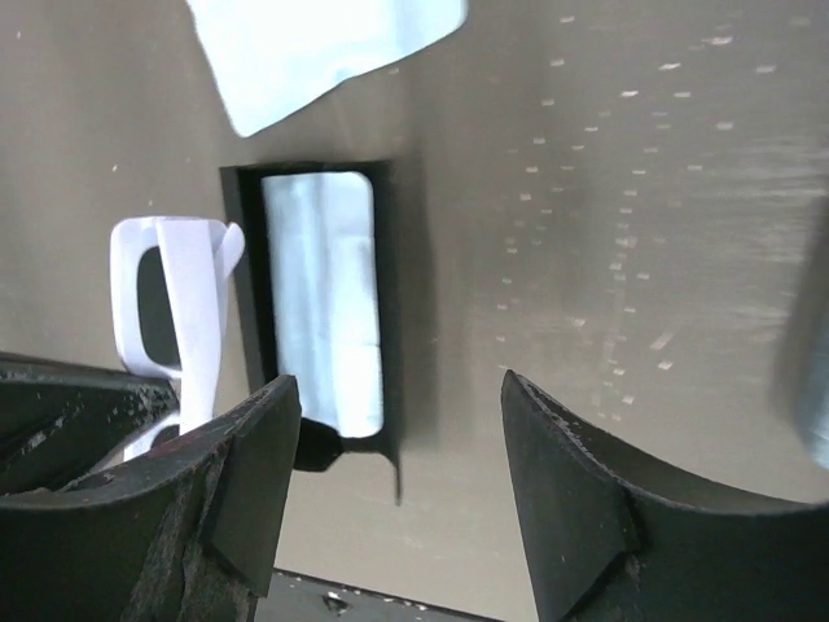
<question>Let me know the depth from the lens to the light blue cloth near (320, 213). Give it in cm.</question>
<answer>25.5</answer>
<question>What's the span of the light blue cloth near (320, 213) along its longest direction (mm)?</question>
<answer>137</answer>
